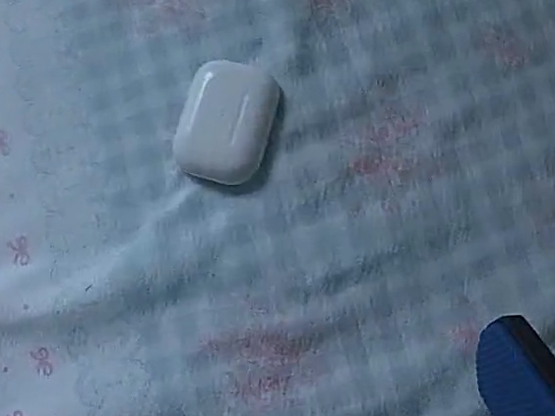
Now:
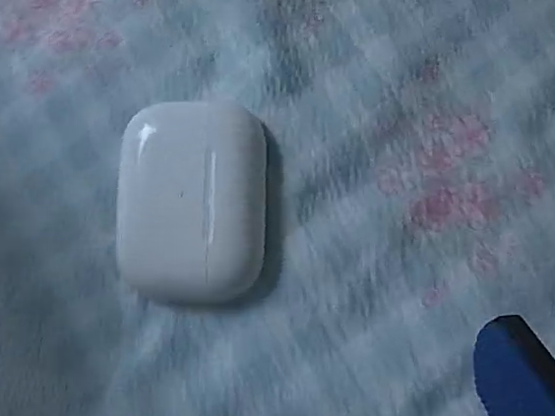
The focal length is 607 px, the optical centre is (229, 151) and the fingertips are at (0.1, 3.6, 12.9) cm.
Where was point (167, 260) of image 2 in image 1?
[203, 153]
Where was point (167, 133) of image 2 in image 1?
[222, 79]
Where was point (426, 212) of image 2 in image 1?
[363, 166]
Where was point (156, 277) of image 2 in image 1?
[193, 162]
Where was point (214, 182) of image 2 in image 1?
[242, 114]
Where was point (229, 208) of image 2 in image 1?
[247, 132]
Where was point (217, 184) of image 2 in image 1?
[244, 116]
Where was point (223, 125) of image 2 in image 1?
[256, 82]
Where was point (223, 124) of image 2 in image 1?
[257, 82]
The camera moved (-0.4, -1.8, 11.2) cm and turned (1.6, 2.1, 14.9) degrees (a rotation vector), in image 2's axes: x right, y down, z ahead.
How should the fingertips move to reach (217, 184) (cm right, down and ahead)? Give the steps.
Match in image 1: (244, 116)
Lens distortion: small
Without the rotation = (244, 116) rotated by (-1.6, -2.1, -14.9) degrees = (215, 133)
Parallax in y = 133 - 184 = -51 px
Pixels from centre = 133 - 151 = -18 px
Depth = (focal length * move down - pixels from centre * move ahead) / parallax = (607 * (-1.8) - (-18) * 11.2) / (-51) = (-1092.6 - (-201.6)) / (-51) = -891 / (-51) = 17.5 cm
Right of the camera = (x - centre x) * depth / focal length = (217 - 229) * 17.5 / 607 = -0.3 cm
Down from the camera = (y - centre y) * depth / focal length = (184 - 151) * 17.5 / 607 = 1.0 cm
From the fingertips = (right, down, depth) - fingertips = (-0.3, 1.0, 17.5) - (0.1, 3.6, 12.9) = (-0.4, -2.6, 4.6) cm
Between the fingers? no
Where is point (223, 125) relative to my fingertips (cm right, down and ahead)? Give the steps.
Match in image 1: (256, 82)
Lens distortion: small
Without the rotation = (256, 82) rotated by (-1.6, -2.1, -14.9) degrees = (218, 97)
Parallax in y = 97 - 125 = -28 px
Pixels from centre = 97 - 151 = -54 px
Depth = (focal length * move down - pixels from centre * move ahead) / parallax = (607 * (-1.8) - (-54) * 11.2) / (-28) = (-1092.6 - (-604.8)) / (-28) = -487.8 / (-28) = 17.4 cm
Right of the camera = (x - centre x) * depth / focal length = (223 - 229) * 17.4 / 607 = -0.2 cm
Down from the camera = (y - centre y) * depth / focal length = (125 - 151) * 17.4 / 607 = -0.7 cm
From the fingertips = (right, down, depth) - fingertips = (-0.2, -0.7, 17.4) - (0.1, 3.6, 12.9) = (-0.3, -4.3, 4.5) cm
Between the fingers? no
